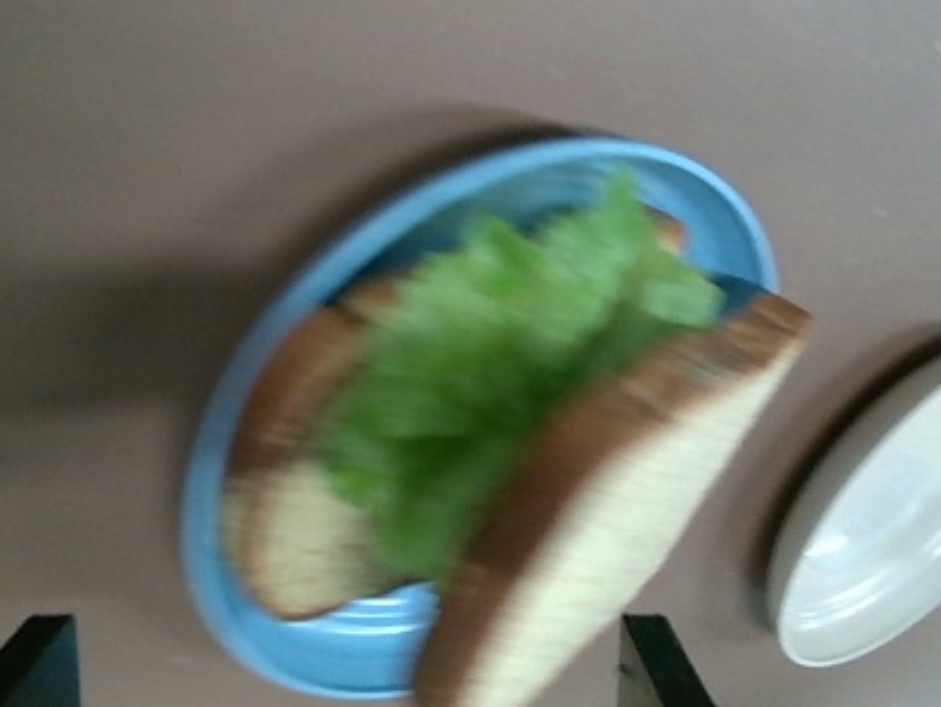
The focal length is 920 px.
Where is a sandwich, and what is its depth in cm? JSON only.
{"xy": [504, 424], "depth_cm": 20.5}
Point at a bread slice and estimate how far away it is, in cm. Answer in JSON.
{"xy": [608, 488], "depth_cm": 17.9}
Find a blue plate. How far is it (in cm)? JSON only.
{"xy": [358, 653], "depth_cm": 29.7}
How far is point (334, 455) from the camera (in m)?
0.207
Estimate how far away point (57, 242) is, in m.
0.201
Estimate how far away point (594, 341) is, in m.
0.212
